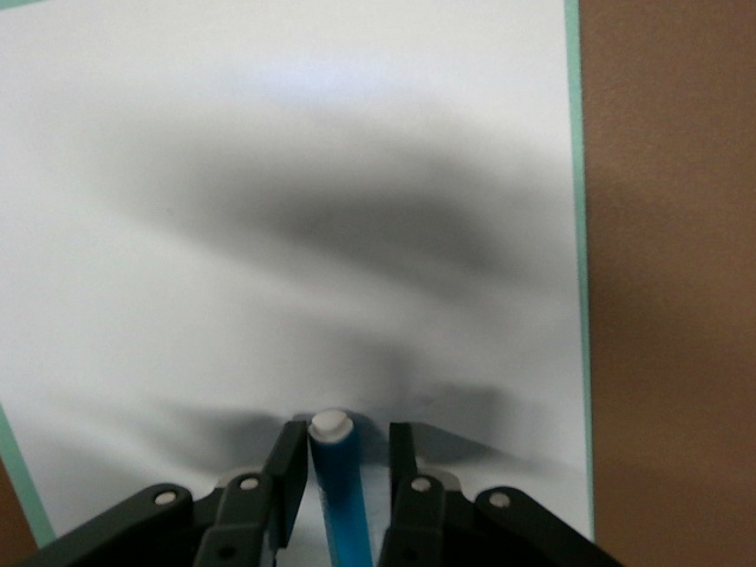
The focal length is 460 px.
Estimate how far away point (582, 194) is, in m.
0.140
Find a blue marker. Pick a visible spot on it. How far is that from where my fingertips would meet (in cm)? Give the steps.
Where the fingertips would meet: at (350, 451), depth: about 16.4 cm
Blue marker: at (344, 497), depth: about 15.6 cm
Ahead = object depth - fingertip depth = 15.6 - 16.4 = -0.8 cm
Right of the fingertips: about -0.2 cm
Down from the fingertips: about 1.3 cm
Straight-line distance = sqrt(ahead^2 + right^2 + down^2) = sqrt((-0.8)^2 + (-0.2)^2 + 1.3^2) = 1.5 cm
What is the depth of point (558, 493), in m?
0.167
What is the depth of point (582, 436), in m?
0.161
